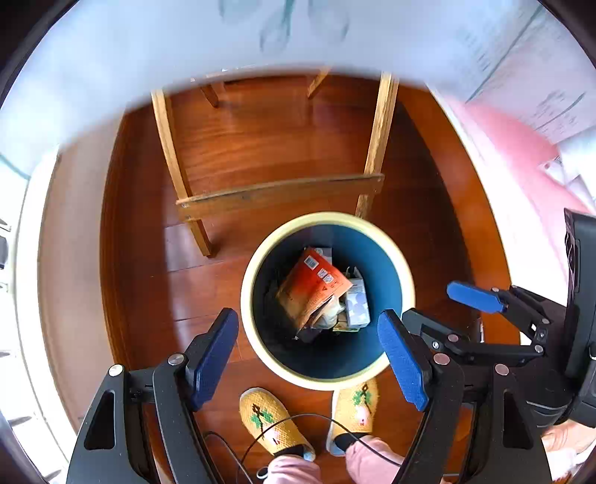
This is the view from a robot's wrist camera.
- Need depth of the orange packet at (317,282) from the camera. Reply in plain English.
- The depth of the orange packet at (317,282) is 34.5 centimetres.
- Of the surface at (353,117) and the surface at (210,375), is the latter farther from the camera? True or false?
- false
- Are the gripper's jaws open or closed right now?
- They are open.
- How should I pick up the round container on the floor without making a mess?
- Hold it by the rim and keep it upright so nothing inside spills out.
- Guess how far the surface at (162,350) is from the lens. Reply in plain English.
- The z-distance from the camera to the surface at (162,350) is 44.8 centimetres.
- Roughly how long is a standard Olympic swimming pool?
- A standard Olympic swimming pool is 50 metres long.
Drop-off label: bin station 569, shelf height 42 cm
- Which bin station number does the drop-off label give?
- Bin station 569.
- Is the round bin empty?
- No, there are packets and other scraps inside it.
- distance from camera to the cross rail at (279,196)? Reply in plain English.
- In this image, the depth of the cross rail at (279,196) is roughly 39.5 centimetres.
